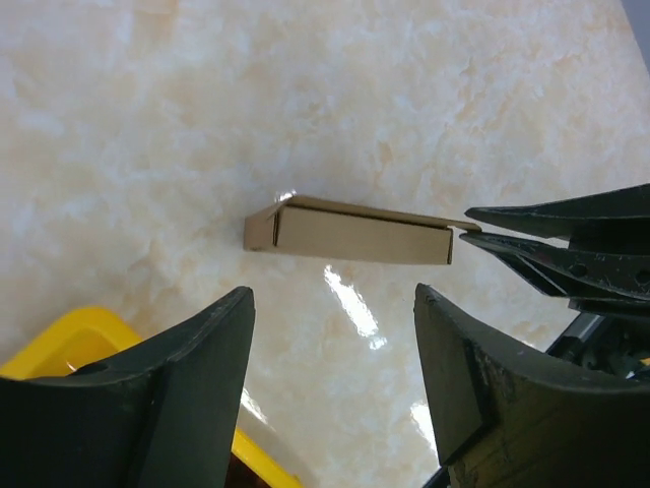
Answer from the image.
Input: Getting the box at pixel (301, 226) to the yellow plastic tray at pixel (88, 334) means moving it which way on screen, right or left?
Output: left
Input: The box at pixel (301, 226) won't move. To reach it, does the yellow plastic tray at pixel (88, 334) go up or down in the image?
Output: up
